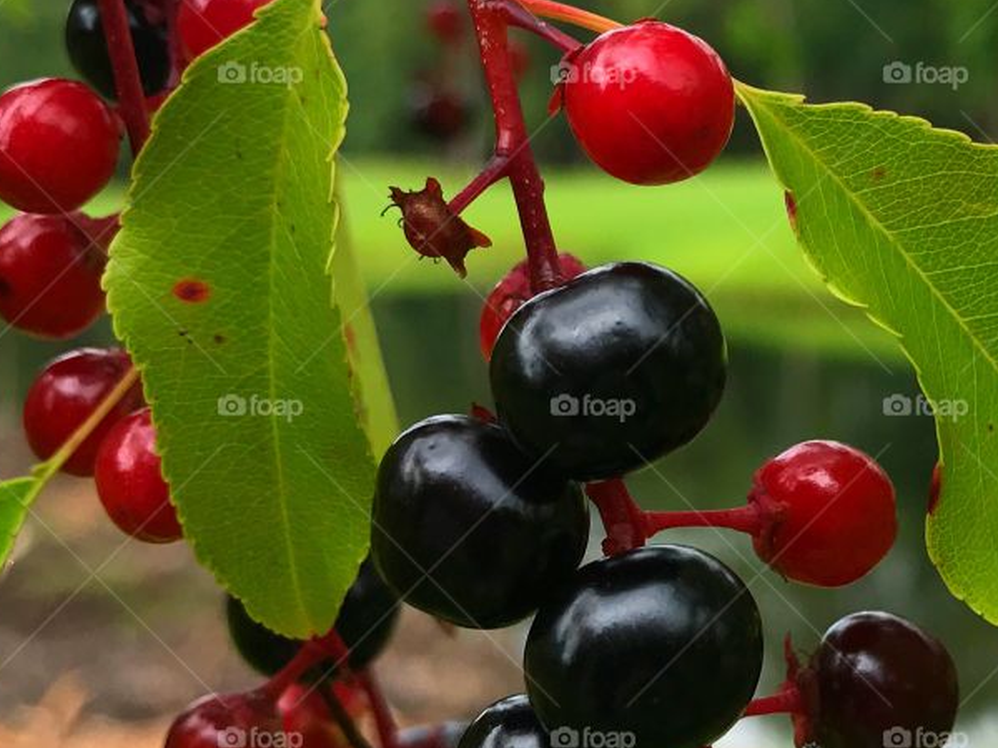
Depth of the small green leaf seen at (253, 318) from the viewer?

11.9 centimetres

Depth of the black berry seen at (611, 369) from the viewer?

10.6 centimetres

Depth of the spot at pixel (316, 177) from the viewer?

11.6 centimetres

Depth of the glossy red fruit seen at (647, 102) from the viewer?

11.2 centimetres

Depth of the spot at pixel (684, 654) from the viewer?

10.7 centimetres

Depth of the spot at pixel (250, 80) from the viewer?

11.6 centimetres

